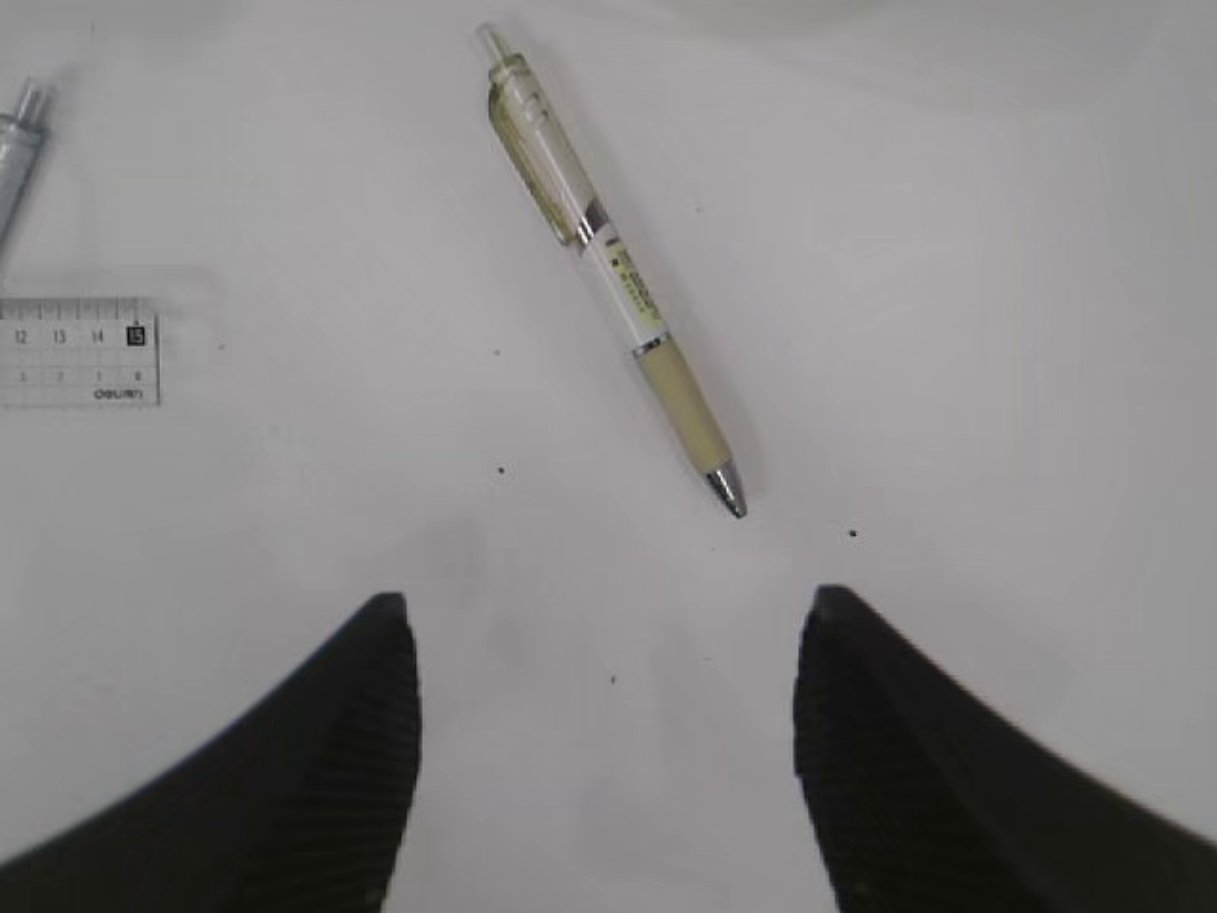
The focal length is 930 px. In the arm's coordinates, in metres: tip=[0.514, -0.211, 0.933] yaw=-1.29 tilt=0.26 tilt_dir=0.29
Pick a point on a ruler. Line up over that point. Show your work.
Ruler: pixel (69, 350)
Going straight down, the gripper lands at: (595, 427)
Error right in the picture ≈ -0.142 m
Error up in the picture ≈ 0.022 m
Picture right, in the arm's axes = (cos(yaw), sin(yaw)) = (cos(-1.29), sin(-1.29)) = (0.277, -0.961)
Picture up, in the arm's axes = (-sin(yaw), cos(yaw)) = (0.961, 0.277)
Move = error right × picture right + error up × picture up = -0.142 × (0.277, -0.961) + 0.022 × (0.961, 0.277) = (-0.018, 0.143) m
Target = tip + move = (0.514, -0.211) + (-0.018, 0.143) = (0.496, -0.068) m
Length of the move = √((-0.018)² + 0.143²) = 0.144 m
Lined up before moving (within 0.02 m)? 0.144 ≥ 0.02, so no
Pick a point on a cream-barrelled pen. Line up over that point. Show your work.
Cream-barrelled pen: pixel (529, 132)
Going straight down, the gripper lands at: (595, 427)
Error right in the picture ≈ -0.017 m
Error up in the picture ≈ 0.080 m
Picture right, in the arm's axes = (cos(yaw), sin(yaw)) = (cos(-1.29), sin(-1.29)) = (0.277, -0.961)
Picture up, in the arm's axes = (-sin(yaw), cos(yaw)) = (0.961, 0.277)
Move = error right × picture right + error up × picture up = -0.017 × (0.277, -0.961) + 0.080 × (0.961, 0.277) = (0.072, 0.038) m
Target = tip + move = (0.514, -0.211) + (0.072, 0.038) = (0.586, -0.173) m
Length of the move = √(0.072² + 0.038²) = 0.081 m
Lined up before moving (within 0.02 m)? 0.081 ≥ 0.02, so no
